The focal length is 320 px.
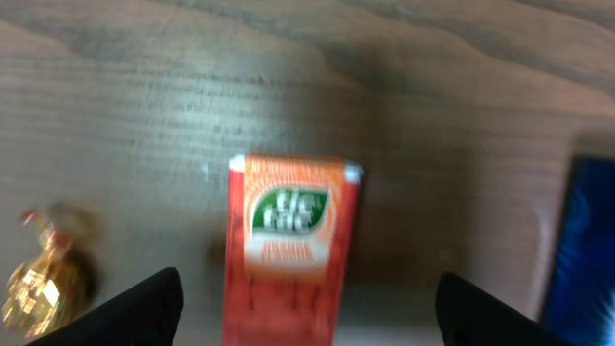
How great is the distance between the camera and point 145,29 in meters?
0.103

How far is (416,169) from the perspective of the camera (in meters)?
0.114

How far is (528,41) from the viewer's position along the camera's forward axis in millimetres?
108

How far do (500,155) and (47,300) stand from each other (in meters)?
0.159

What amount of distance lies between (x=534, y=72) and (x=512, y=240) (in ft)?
0.200

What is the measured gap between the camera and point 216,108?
0.107 meters

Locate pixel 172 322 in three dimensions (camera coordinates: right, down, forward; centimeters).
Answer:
(-4.1, 4.6, 9.5)

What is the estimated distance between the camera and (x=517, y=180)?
116 mm

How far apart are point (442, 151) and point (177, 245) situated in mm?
101

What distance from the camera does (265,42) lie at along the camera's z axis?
0.344 feet

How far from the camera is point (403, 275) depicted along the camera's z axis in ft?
0.392

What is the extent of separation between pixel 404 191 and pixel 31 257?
0.137 metres

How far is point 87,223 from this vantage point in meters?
0.111

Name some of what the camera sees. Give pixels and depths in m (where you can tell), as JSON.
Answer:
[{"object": "orange rectangular candy box", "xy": [291, 246]}, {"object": "wooden table", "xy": [144, 115], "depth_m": 0.107}]

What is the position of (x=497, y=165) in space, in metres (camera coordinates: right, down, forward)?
(0.069, -0.003, 0.115)
